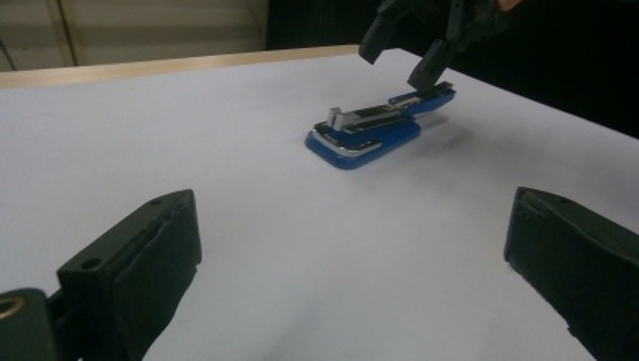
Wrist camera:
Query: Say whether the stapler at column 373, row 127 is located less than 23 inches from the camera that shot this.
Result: Yes
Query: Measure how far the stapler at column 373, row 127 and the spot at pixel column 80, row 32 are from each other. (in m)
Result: 1.388 metres
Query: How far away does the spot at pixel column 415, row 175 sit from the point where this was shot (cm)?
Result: 29.3 centimetres
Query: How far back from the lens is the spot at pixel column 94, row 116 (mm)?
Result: 277 millimetres
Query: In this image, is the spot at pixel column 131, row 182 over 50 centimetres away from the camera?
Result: No
